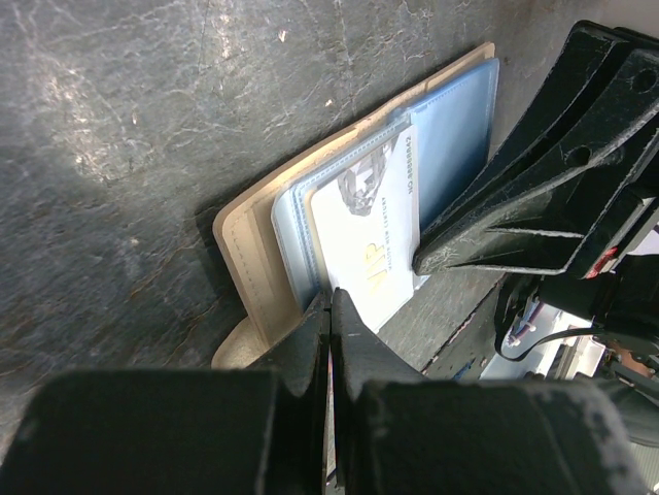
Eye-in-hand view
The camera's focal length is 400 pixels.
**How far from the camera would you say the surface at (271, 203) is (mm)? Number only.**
117

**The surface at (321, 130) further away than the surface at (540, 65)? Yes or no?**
no

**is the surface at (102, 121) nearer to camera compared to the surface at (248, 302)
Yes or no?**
yes

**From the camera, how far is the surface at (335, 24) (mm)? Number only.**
116

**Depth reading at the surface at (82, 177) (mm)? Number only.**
80

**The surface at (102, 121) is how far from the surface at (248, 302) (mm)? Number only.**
64

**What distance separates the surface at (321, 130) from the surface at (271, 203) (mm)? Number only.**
30

